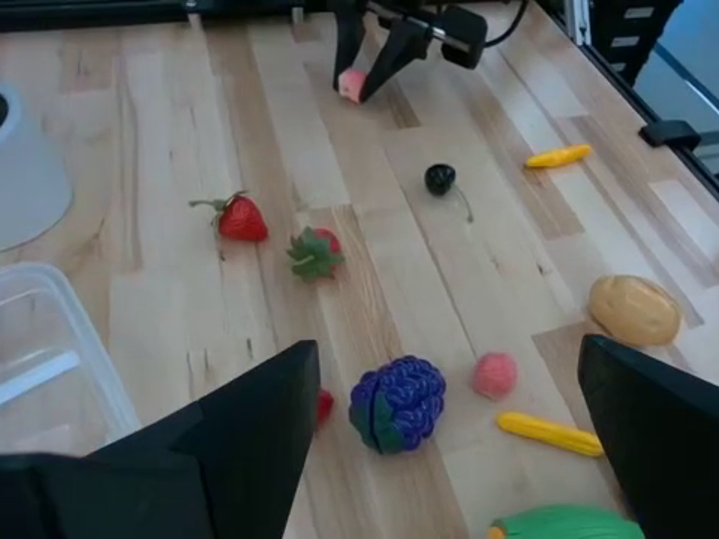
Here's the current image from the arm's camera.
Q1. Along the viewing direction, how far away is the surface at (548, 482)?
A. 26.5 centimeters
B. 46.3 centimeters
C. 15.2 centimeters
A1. A

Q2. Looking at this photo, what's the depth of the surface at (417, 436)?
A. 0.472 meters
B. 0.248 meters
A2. B

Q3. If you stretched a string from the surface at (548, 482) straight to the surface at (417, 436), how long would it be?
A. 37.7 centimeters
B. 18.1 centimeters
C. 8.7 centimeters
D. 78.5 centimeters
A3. C

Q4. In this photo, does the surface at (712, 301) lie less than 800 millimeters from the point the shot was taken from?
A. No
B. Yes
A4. B

